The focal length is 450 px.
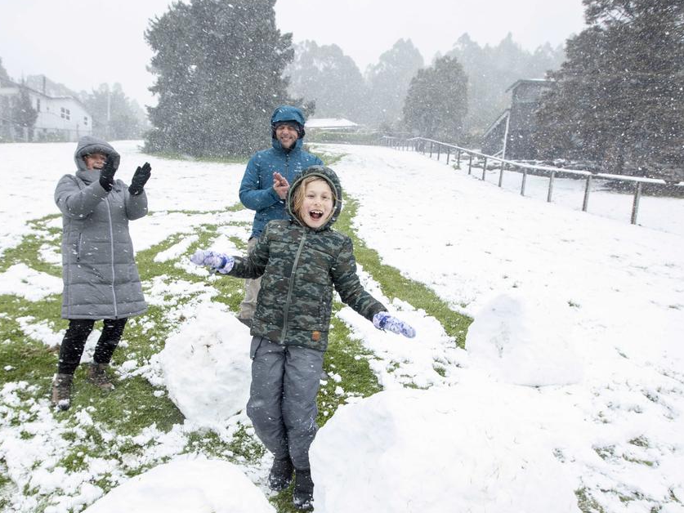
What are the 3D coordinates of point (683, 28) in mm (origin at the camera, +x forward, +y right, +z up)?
(21506, 15099, 10212)

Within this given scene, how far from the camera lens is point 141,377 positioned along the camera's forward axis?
137 inches

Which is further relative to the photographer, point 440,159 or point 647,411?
point 440,159

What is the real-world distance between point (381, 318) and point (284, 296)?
546 mm

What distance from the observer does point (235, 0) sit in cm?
2327

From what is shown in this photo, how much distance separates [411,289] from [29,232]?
22.0 feet

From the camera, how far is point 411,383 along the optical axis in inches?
147

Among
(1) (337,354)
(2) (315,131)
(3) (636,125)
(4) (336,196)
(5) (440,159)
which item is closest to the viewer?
(4) (336,196)

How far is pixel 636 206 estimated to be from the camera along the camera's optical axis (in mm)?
11337

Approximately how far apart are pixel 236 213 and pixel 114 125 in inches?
2309

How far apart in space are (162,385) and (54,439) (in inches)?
32.8

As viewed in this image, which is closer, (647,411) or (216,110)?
(647,411)

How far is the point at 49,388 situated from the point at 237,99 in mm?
22818

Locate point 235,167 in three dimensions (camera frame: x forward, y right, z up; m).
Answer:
(21.03, -5.22, 4.29)

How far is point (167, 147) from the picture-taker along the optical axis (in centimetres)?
2553

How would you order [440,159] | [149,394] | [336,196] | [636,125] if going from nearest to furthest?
1. [336,196]
2. [149,394]
3. [636,125]
4. [440,159]

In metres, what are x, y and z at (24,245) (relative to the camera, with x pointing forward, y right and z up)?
(6.75, -5.18, 0.18)

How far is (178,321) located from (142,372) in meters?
1.04

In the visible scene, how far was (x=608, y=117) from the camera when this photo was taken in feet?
71.9

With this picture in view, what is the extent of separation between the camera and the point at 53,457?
254 centimetres

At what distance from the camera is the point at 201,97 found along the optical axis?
2390 cm

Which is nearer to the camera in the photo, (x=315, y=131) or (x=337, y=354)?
(x=337, y=354)

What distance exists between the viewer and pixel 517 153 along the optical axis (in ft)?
108
